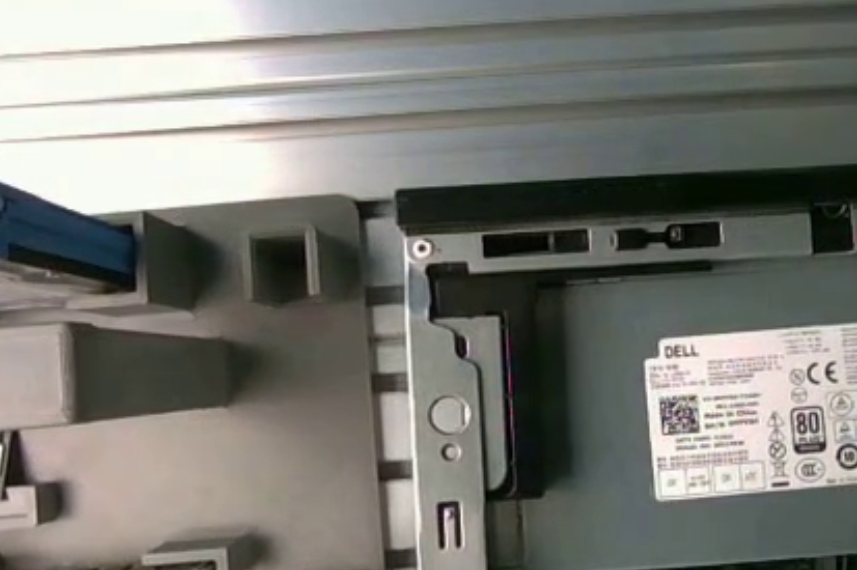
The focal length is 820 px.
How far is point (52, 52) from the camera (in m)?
0.376
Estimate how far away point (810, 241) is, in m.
0.210
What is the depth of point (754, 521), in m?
0.216
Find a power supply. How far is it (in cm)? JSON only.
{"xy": [762, 436], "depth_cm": 21.7}
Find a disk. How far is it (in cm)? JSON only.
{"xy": [15, 226], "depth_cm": 25.4}
